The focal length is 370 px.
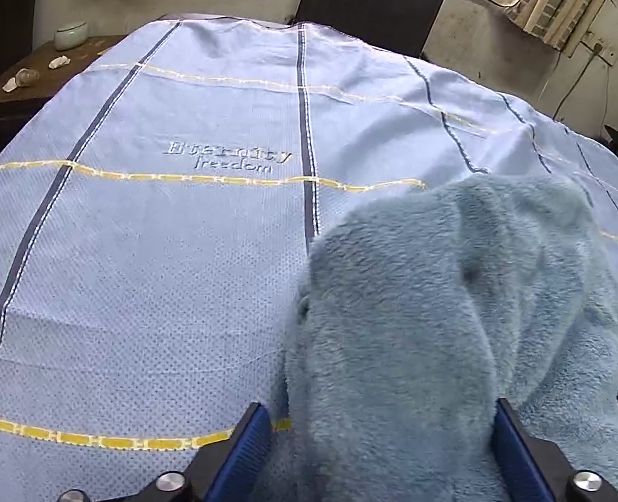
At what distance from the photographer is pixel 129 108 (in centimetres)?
25.2

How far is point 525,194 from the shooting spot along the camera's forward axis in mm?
130

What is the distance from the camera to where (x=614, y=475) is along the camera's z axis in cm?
6.9

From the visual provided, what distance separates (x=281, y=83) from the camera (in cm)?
33.7

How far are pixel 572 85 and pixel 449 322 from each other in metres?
1.59

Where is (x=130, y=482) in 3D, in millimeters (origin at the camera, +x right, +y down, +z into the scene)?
(-71, 80, 107)

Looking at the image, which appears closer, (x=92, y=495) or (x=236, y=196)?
(x=92, y=495)

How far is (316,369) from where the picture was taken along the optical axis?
0.10 metres

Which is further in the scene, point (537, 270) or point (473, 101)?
point (473, 101)

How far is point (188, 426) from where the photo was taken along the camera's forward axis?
12.8 cm

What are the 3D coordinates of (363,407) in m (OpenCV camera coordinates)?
(0.013, 0.040, 0.089)

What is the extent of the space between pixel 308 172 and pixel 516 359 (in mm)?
182

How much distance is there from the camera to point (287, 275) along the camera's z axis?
7.36 inches

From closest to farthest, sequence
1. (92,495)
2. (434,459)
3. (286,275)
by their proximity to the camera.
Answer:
(434,459)
(92,495)
(286,275)

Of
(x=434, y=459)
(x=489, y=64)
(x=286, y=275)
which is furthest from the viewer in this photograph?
(x=489, y=64)

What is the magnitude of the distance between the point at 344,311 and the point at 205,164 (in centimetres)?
16.8

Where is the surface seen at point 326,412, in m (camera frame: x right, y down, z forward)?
(0.004, 0.041, 0.090)

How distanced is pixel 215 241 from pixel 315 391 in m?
0.12

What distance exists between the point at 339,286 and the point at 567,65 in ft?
5.11

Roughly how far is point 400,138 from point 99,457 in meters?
0.32

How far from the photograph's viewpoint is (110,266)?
0.17 meters

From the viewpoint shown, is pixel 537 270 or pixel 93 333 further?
pixel 93 333

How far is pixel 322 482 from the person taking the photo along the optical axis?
8.2 cm
